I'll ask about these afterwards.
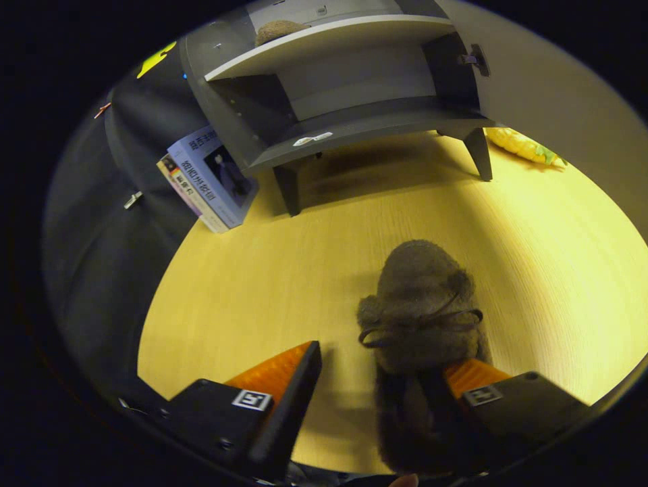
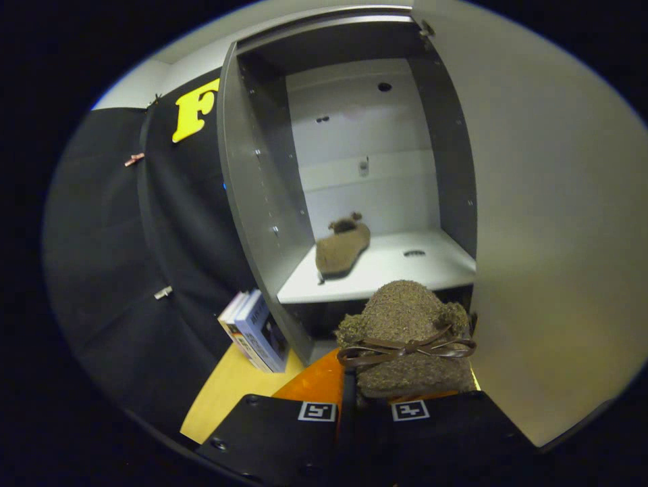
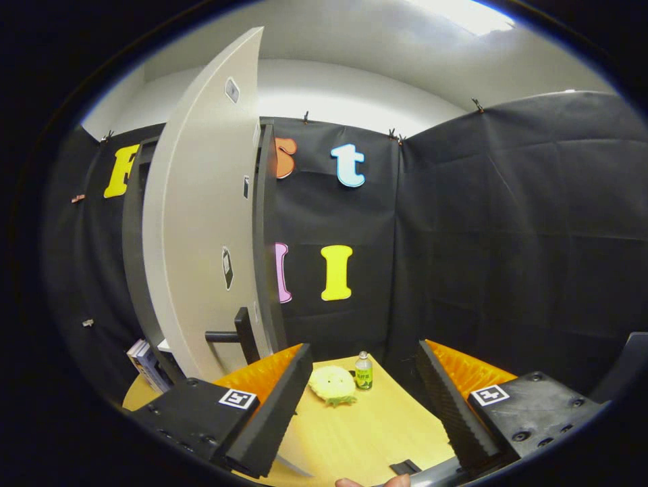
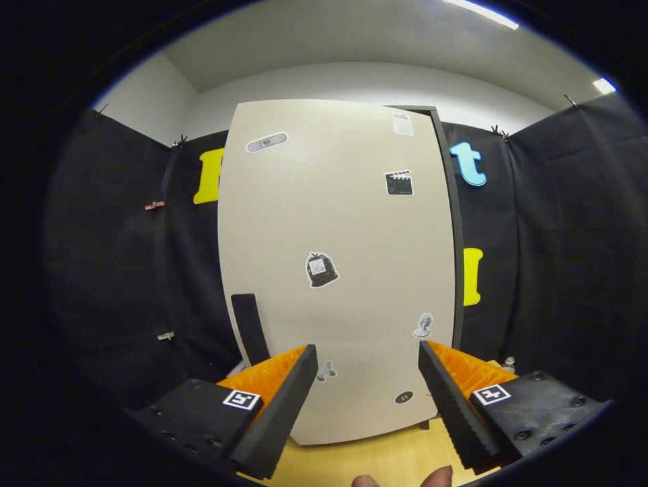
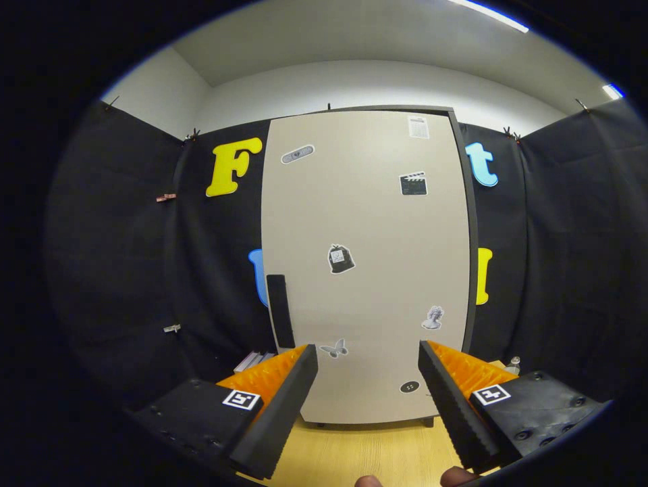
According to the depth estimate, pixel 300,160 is 12.7 in from the camera.
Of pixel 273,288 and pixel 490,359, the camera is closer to pixel 273,288.
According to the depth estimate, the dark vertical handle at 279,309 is 12.2 in from the camera.
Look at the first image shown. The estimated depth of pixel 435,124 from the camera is 7.7 in.
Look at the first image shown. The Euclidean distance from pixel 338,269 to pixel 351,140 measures 6.8 in.
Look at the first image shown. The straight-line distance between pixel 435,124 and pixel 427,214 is 5.1 in.
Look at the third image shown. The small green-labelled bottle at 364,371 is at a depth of 24.3 in.
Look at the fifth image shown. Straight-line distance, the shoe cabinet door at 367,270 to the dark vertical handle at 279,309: 5.7 in.
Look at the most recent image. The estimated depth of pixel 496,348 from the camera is 30.6 in.
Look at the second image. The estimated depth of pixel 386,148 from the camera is 18.8 in.
